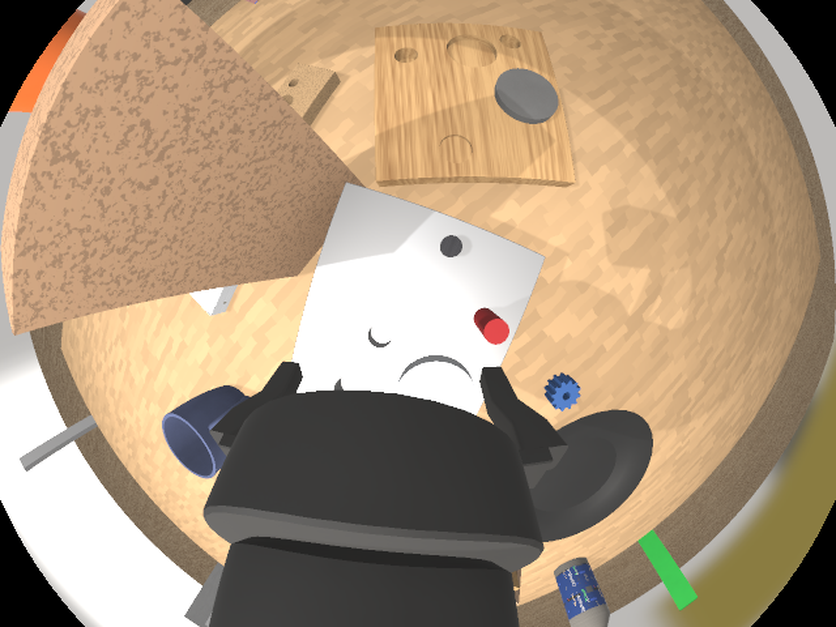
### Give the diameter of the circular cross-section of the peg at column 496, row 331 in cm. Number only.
1.3

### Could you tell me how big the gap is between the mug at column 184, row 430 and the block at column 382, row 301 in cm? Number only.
7.0

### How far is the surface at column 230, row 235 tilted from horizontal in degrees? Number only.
90

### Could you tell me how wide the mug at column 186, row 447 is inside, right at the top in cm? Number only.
6.6

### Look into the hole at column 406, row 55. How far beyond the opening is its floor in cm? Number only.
1.7

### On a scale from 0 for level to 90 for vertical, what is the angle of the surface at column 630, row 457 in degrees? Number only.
25

